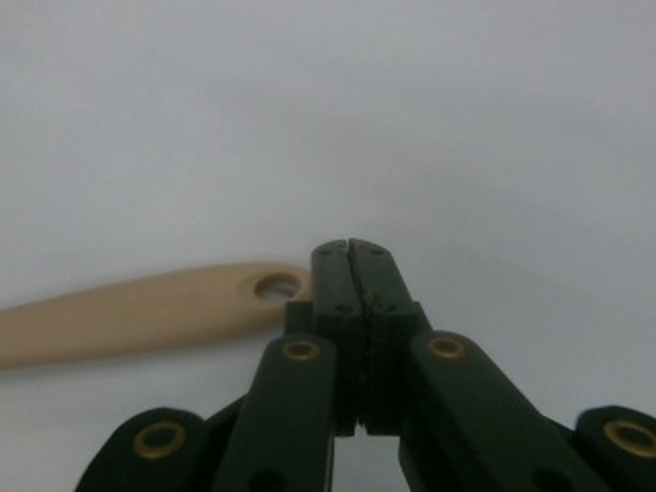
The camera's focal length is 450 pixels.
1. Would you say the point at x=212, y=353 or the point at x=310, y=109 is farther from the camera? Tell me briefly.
the point at x=310, y=109
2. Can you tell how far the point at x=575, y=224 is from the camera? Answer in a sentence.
I'd estimate 16.1 centimeters.
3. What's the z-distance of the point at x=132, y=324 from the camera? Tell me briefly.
About 13.4 centimeters.
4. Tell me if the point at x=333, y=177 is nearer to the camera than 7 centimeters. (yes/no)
No
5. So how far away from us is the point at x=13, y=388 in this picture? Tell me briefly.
About 14.3 centimeters from the camera.
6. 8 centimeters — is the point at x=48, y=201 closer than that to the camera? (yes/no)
No
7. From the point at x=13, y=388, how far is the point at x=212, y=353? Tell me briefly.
6.8 centimeters
